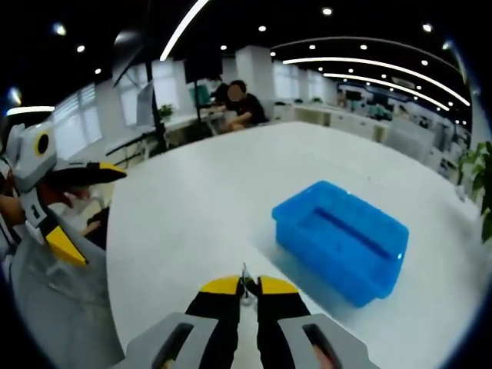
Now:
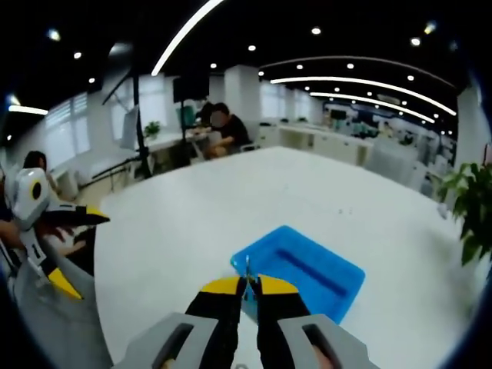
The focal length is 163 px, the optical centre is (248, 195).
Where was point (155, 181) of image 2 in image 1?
[173, 154]
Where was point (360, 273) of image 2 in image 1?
[403, 230]
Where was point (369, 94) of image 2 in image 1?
[383, 76]
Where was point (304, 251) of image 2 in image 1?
[344, 208]
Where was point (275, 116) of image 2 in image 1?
[289, 96]
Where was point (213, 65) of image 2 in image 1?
[223, 47]
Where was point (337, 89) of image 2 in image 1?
[350, 70]
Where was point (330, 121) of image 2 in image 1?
[344, 103]
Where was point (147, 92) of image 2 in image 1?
[158, 77]
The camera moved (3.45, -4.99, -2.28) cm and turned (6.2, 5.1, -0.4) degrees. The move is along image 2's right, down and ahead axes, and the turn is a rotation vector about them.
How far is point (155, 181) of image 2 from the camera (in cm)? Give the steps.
Match in image 1: (173, 154)
Lens distortion: too large to triangulate
Depth ≈ 61.7 cm
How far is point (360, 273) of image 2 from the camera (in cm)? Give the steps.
Match in image 1: (403, 230)
Lens distortion: too large to triangulate
Depth ≈ 17.9 cm
